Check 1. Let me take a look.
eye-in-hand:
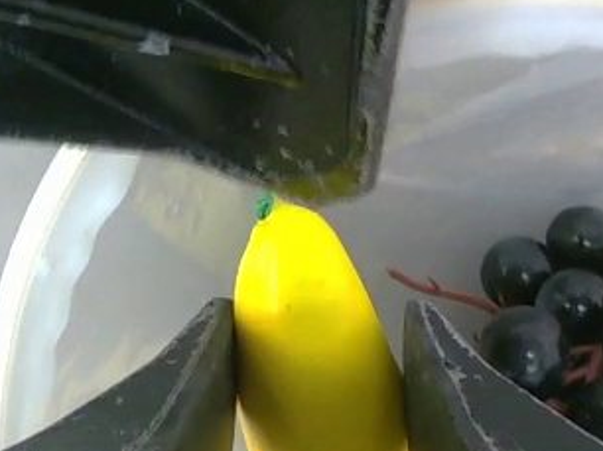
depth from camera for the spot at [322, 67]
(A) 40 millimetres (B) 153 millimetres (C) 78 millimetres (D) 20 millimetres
(C) 78 millimetres
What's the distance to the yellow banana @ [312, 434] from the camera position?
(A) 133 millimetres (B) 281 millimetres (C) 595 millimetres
(A) 133 millimetres
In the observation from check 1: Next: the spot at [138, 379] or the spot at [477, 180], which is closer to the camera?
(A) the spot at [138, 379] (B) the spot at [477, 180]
(A) the spot at [138, 379]
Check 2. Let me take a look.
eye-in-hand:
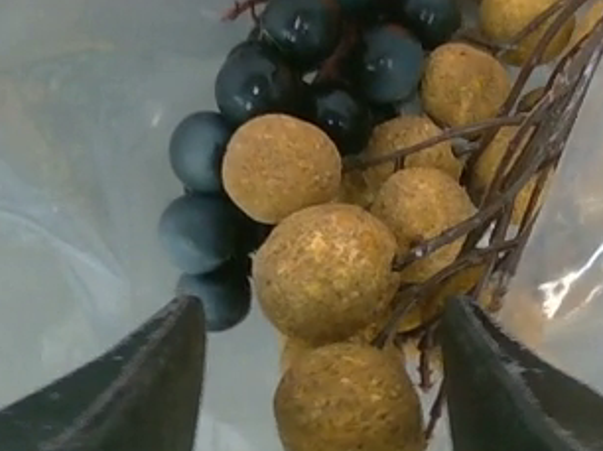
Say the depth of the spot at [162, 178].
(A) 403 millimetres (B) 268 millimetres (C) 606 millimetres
(B) 268 millimetres
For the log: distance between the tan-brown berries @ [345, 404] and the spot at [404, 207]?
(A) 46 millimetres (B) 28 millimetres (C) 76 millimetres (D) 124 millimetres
(A) 46 millimetres
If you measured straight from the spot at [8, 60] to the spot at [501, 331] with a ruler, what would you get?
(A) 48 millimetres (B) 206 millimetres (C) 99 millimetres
(B) 206 millimetres
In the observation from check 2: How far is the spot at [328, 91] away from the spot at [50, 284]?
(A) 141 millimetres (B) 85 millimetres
(A) 141 millimetres
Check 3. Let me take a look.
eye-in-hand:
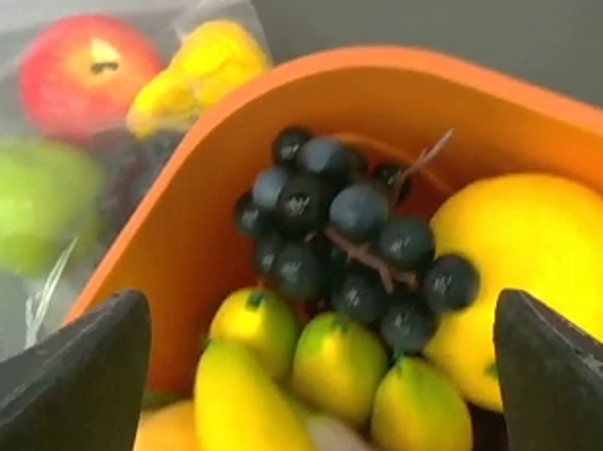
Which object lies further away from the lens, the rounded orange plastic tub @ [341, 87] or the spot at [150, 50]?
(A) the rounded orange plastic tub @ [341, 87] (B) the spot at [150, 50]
(B) the spot at [150, 50]
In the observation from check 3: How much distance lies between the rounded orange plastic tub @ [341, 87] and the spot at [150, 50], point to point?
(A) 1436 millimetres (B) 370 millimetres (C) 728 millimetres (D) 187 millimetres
(D) 187 millimetres
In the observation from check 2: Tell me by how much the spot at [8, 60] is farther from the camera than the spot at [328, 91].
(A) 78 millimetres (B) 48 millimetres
(A) 78 millimetres
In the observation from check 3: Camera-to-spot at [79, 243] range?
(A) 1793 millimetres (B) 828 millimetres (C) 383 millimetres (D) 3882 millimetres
(C) 383 millimetres
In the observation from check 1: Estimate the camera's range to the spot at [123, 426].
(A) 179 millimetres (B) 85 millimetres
(B) 85 millimetres
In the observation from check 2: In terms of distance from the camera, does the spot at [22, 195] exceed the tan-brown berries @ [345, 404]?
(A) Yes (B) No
(A) Yes
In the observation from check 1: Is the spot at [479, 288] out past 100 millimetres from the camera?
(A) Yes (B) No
(A) Yes
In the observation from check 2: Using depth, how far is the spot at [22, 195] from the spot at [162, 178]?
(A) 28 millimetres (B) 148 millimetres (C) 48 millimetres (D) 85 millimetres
(C) 48 millimetres
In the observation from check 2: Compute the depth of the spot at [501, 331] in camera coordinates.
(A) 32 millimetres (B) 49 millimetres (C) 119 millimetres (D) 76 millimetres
(C) 119 millimetres
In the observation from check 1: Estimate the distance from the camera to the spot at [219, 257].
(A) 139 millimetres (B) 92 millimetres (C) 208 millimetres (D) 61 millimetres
(C) 208 millimetres
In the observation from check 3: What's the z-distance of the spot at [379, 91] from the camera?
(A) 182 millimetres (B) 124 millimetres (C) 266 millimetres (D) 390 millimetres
(C) 266 millimetres
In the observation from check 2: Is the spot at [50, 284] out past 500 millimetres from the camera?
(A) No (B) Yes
(A) No
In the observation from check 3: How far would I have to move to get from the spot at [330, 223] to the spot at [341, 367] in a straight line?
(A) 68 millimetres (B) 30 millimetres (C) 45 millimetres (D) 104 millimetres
(C) 45 millimetres
